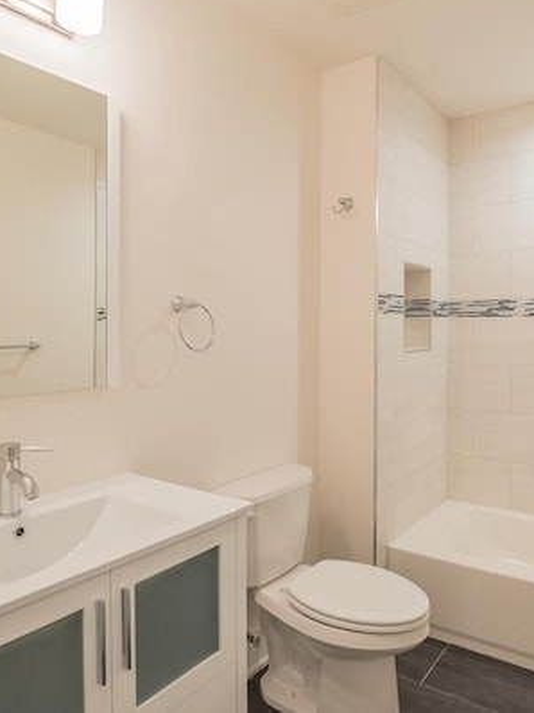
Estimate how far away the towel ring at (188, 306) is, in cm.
186.9
